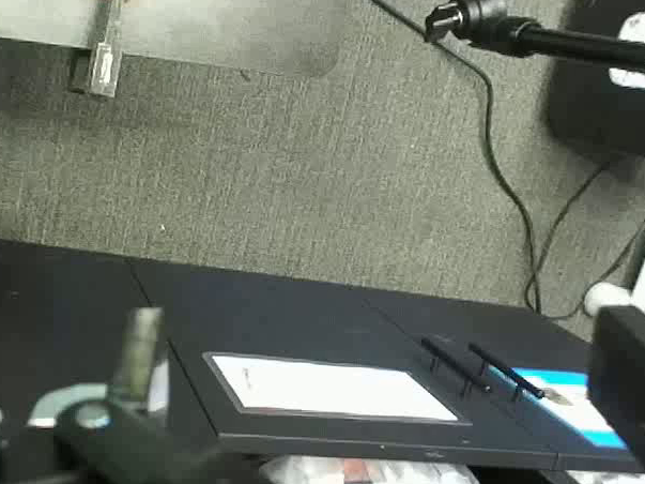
Estimate depth: the dark cabinet near (283, 298). No need to be exact.
Answer: about 1.2 metres
